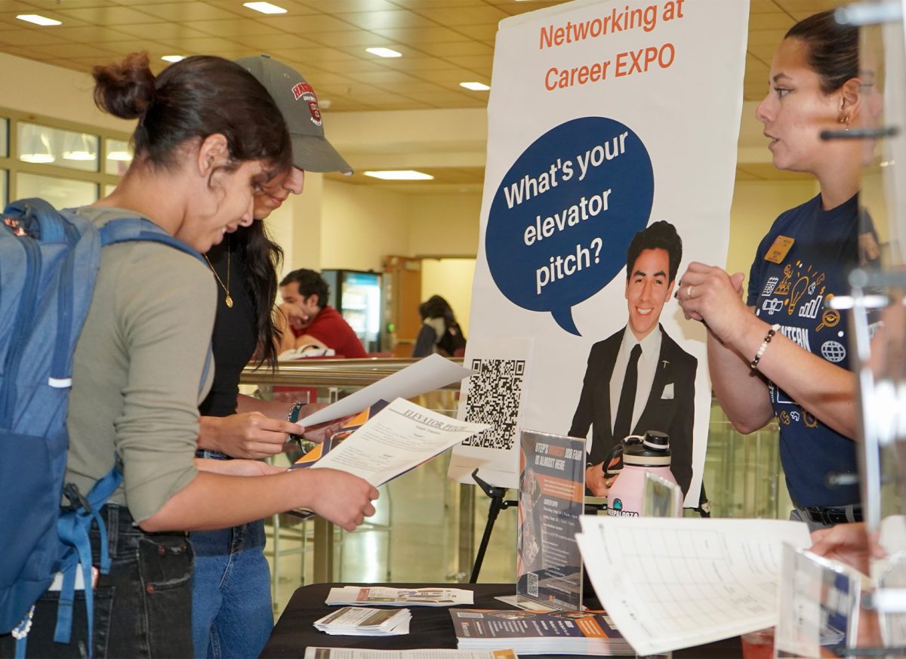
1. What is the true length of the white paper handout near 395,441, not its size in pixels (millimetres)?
250 millimetres end to end.
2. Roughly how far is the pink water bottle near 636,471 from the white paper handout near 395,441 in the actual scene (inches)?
roughly 13.0 inches
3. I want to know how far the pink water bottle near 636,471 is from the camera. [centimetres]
It's 200.1 centimetres away.
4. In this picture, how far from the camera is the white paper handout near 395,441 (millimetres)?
I'd say 2009 millimetres.
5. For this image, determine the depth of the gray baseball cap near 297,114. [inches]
Around 93.3 inches.
